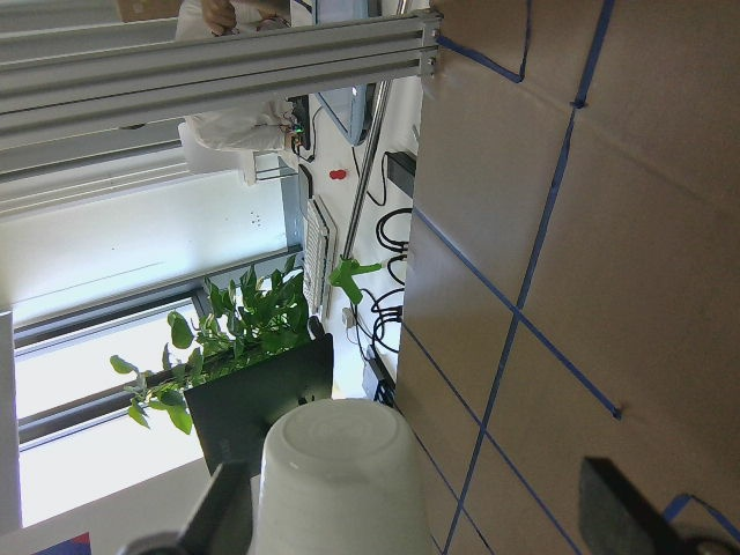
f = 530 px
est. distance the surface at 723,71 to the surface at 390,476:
13.3 inches.
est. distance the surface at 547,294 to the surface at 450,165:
7.9 inches.
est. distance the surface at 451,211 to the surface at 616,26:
12.4 inches.
